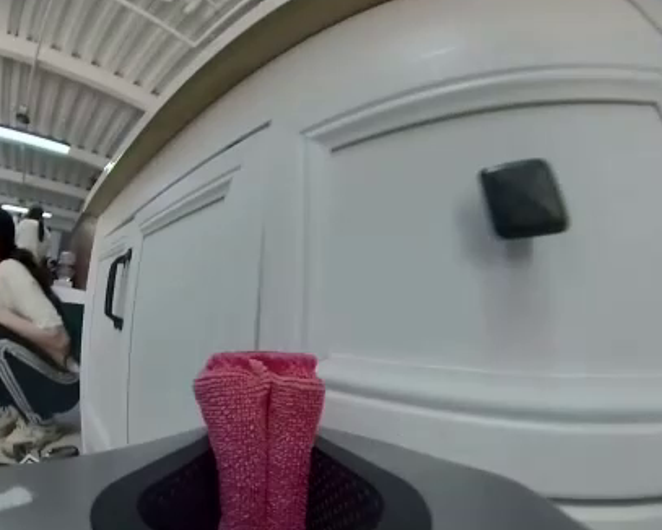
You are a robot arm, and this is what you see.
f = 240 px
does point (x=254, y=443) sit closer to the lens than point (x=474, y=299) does yes
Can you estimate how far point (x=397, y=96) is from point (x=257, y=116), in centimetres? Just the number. 12.6
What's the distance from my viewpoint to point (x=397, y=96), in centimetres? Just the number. 14.2
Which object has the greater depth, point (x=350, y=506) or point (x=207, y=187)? point (x=207, y=187)
